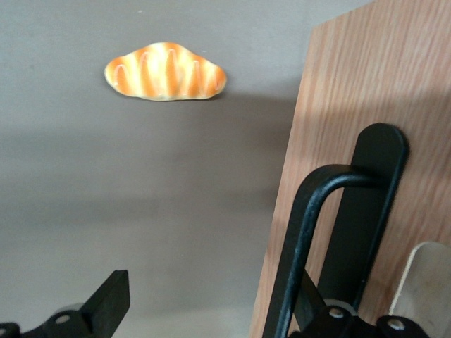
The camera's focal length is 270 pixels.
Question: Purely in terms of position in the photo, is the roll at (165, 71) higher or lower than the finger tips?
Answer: In the photo, the roll at (165, 71) appears higher than the finger tips.

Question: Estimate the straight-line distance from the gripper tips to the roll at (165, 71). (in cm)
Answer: About 21.7cm straight-line.

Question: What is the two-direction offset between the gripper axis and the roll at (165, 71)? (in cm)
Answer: Go 5.4cm left and 13.9cm up.

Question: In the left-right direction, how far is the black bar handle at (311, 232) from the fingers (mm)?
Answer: Approximately 49mm right.

